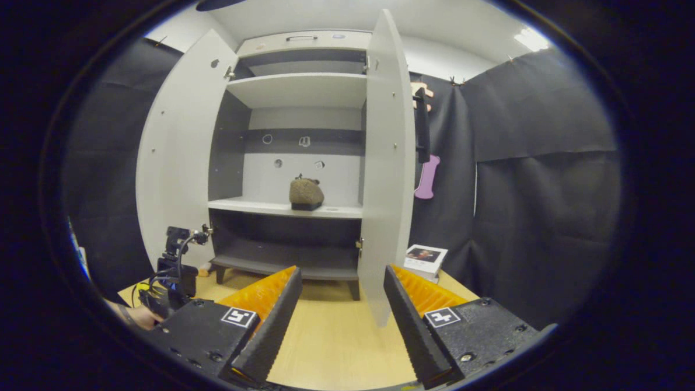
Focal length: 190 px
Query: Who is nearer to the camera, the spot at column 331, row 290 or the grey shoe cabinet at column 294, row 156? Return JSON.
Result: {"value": "spot at column 331, row 290"}
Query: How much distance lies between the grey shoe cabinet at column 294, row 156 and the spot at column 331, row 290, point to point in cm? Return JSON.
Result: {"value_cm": 60.1}
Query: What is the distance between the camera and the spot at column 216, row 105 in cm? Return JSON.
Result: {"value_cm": 40.9}
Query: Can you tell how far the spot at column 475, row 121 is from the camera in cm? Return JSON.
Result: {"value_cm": 91.0}
